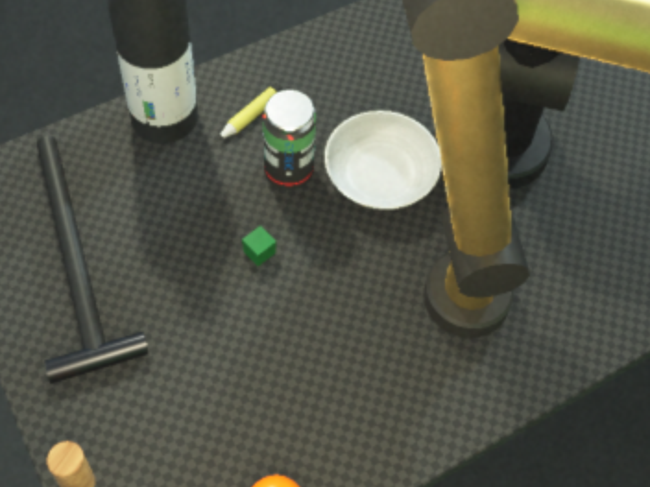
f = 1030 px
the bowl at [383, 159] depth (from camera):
132 cm
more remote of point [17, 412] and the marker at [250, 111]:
The marker at [250, 111]
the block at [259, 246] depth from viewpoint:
122 cm
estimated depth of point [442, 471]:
113 cm
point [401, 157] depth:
132 cm
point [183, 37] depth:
118 cm
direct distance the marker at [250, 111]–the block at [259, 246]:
20 cm
